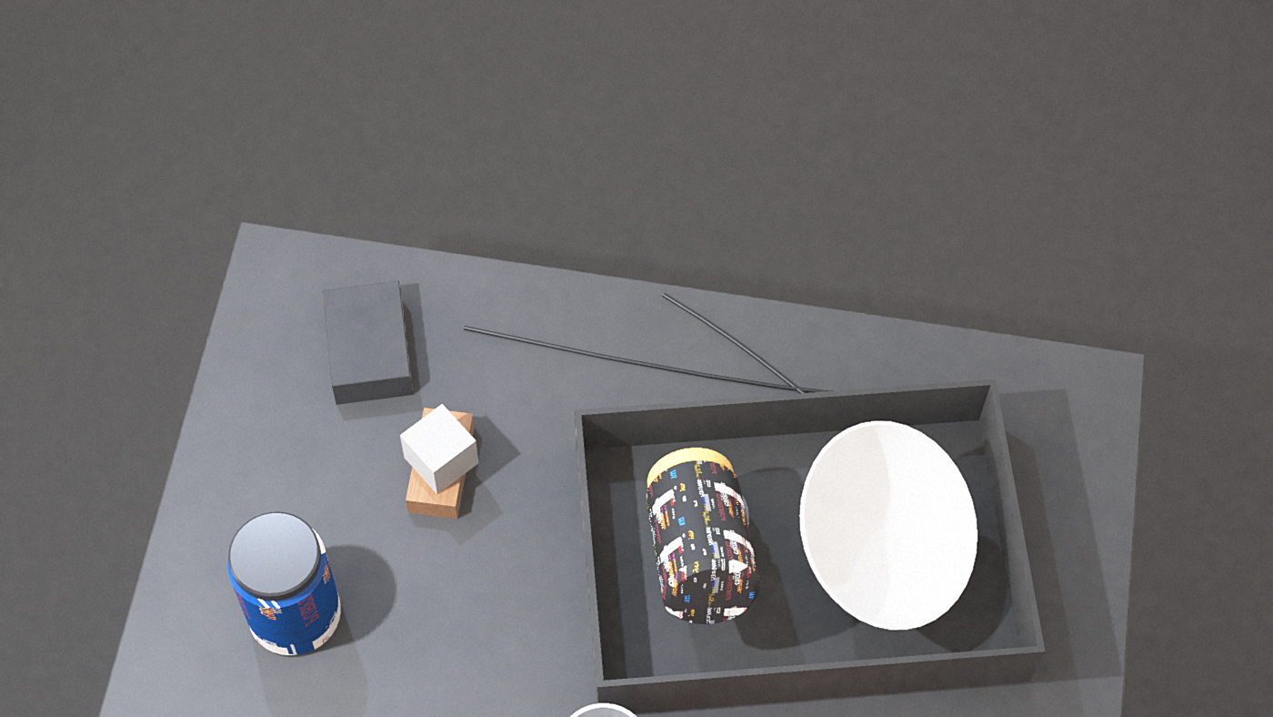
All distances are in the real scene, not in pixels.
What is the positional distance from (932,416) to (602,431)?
30.5 centimetres

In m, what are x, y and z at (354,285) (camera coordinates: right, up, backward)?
(-0.270, 0.070, -2.122)

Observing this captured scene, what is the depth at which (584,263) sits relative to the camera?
294.7 cm

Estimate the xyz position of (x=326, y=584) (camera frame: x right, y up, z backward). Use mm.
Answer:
(-262, -191, -1878)

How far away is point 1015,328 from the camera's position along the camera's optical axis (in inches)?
114.50

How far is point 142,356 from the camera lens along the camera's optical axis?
113.23 inches

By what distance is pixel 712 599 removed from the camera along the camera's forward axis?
1853 millimetres

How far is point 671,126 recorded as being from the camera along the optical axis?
3.050 meters

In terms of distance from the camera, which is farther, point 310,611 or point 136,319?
point 136,319

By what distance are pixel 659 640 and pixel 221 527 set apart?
0.410 meters

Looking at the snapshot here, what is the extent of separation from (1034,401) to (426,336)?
57.4 centimetres

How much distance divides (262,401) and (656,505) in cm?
40.9

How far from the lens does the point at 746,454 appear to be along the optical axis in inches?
80.31

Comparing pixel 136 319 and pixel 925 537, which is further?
pixel 136 319

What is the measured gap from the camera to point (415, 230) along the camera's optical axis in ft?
9.739

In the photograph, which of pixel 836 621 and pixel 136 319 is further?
pixel 136 319

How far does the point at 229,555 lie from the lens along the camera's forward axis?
1843mm

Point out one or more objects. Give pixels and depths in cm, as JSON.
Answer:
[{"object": "bowl", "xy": [888, 525], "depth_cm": 195.4}]
